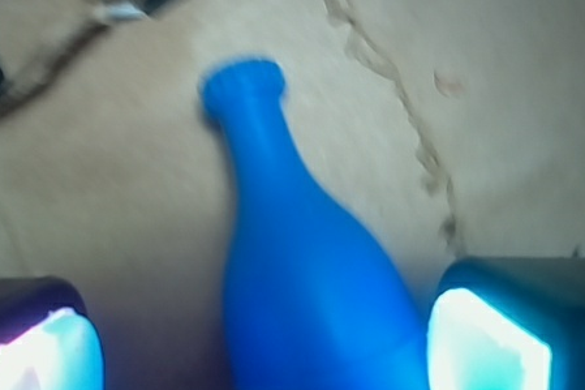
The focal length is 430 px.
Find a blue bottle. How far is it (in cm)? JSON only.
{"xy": [323, 328], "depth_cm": 6.7}
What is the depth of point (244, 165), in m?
0.083
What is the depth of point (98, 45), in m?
0.099
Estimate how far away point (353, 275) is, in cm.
7.0
